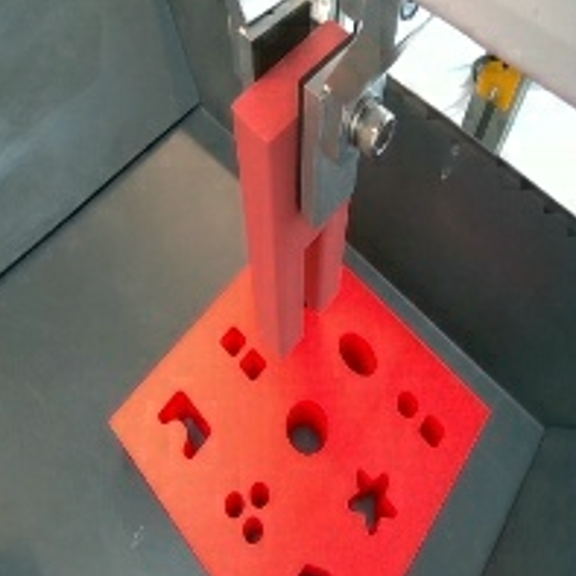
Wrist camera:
The camera sees the surface at 7,74 at a depth of 472 millimeters.
Compared with the surface at 419,191, the surface at 153,182 is farther from the lens by 104 millimeters.
distance from the surface at 504,191 to the surface at 486,358 is roughly 137 millimeters
From where the picture was taken, the surface at 437,185 is about 425 millimeters away.
The surface at 200,293 sits 486 millimeters from the camera.
